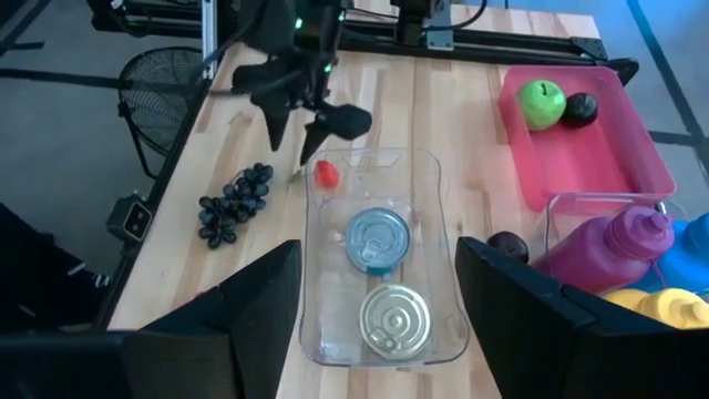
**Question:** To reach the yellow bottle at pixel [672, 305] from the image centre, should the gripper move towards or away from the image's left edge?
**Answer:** away from

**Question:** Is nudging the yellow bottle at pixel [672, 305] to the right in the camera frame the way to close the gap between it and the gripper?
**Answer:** no

